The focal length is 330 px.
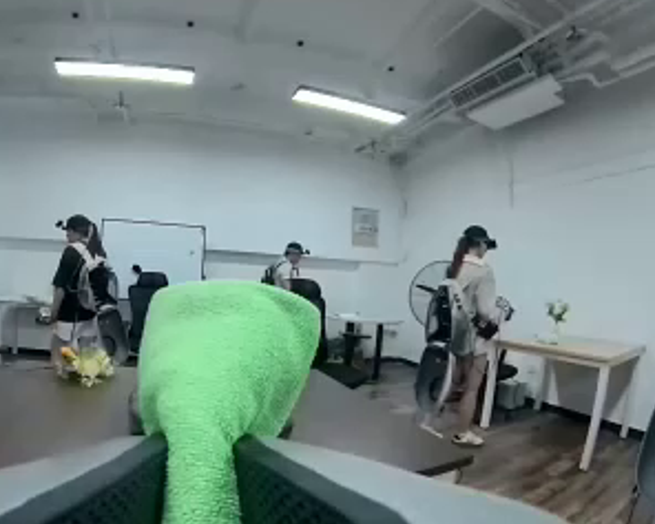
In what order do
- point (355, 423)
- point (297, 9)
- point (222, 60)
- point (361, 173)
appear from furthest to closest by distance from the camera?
point (361, 173) > point (222, 60) > point (297, 9) > point (355, 423)

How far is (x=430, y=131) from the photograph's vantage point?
178.34 inches

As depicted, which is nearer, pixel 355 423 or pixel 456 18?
pixel 355 423

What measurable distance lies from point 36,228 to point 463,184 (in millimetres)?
5107

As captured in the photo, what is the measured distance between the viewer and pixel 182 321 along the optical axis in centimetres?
10.4

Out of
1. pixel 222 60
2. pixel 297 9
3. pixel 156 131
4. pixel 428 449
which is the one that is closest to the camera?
pixel 428 449

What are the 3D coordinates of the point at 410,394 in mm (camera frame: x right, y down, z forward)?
(907, 1345, 3486)

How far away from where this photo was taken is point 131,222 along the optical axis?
3.110 meters

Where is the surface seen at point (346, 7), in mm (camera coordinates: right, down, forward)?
(298, -2126, 2562)

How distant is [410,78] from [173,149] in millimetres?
2810

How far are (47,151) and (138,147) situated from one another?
1110 mm

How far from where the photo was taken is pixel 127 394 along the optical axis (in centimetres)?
77.1

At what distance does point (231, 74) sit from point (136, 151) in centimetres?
143.8

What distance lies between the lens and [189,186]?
3.679 metres

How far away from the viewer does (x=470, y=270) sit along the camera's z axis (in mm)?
2338

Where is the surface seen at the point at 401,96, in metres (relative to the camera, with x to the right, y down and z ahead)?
(0.937, -1.893, 3.860)

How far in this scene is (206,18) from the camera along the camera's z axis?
2.414 metres

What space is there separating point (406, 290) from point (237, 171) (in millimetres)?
2820

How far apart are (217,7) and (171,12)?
399 millimetres

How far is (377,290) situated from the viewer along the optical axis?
484.0 cm

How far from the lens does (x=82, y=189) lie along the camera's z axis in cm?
305.2

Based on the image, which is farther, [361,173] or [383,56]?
[361,173]
